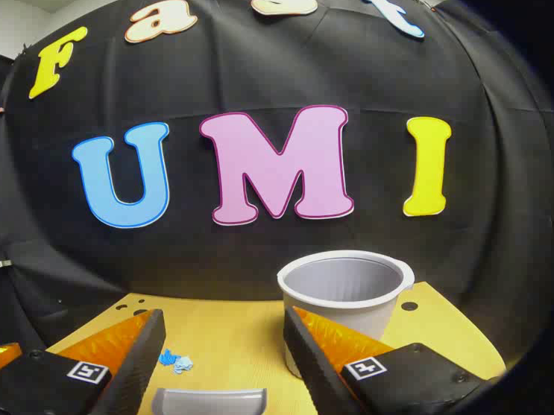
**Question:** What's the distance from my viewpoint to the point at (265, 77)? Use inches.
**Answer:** 20.9 inches.

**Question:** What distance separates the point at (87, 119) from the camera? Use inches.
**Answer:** 20.1 inches.

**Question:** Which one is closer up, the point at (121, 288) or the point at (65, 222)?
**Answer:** The point at (65, 222).

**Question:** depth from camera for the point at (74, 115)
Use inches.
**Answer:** 19.6 inches.

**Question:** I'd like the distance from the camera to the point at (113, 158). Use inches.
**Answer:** 21.5 inches.

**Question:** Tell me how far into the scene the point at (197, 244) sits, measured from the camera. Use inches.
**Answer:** 24.8 inches.

